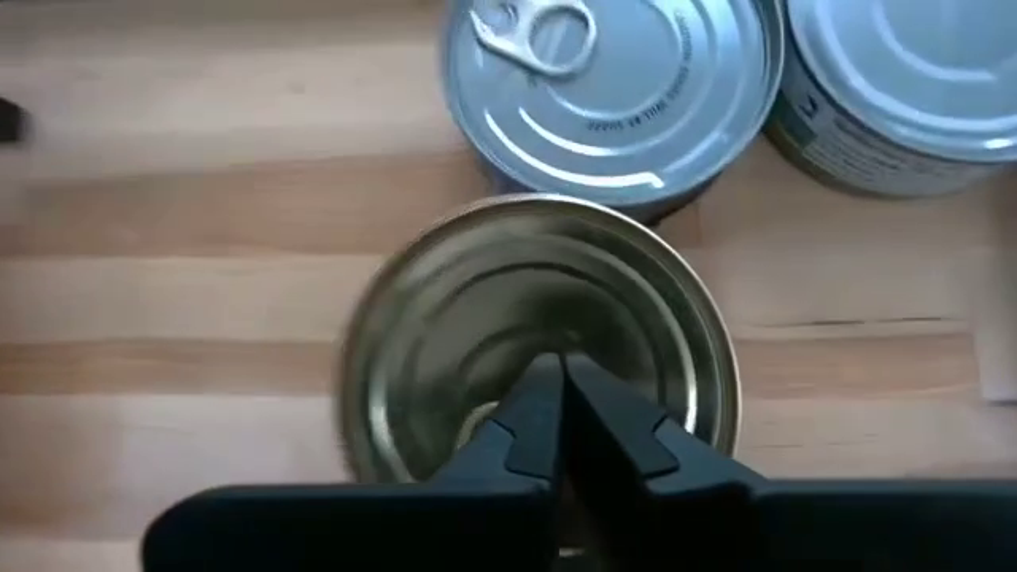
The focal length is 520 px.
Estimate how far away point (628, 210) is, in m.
0.132
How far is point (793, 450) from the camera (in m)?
0.149
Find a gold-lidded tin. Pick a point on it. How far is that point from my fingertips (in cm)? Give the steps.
Where the fingertips would meet: at (566, 377), depth ≈ 10.9 cm
Gold-lidded tin: at (537, 275), depth ≈ 11.8 cm
Ahead = object depth − fingertip depth = 11.8 − 10.9 = 0.9 cm
Right of the fingertips ≈ -0.6 cm
Down from the fingertips ≈ -2.1 cm
Total distance = √(ahead² + right² + down²) = √(0.9² + (-0.6)² + (-2.1)²) = 2.4 cm
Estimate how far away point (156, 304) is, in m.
0.168
